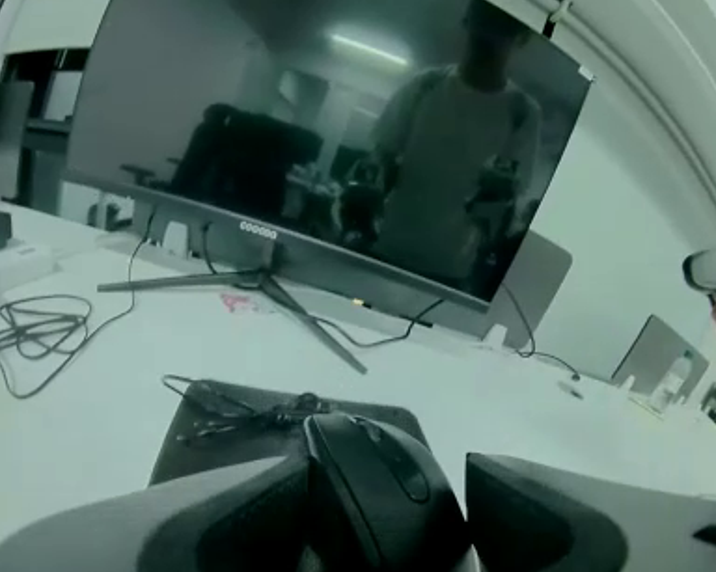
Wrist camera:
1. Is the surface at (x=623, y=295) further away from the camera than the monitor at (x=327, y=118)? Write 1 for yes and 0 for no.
1
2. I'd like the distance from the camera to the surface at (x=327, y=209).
Approximately 31.9 cm
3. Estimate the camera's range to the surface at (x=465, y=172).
Approximately 30.5 cm
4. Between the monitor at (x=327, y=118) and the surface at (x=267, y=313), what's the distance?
Approximately 25.1 cm
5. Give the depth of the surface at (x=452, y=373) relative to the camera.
Approximately 39.3 cm
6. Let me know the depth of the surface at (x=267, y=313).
Approximately 37.4 cm
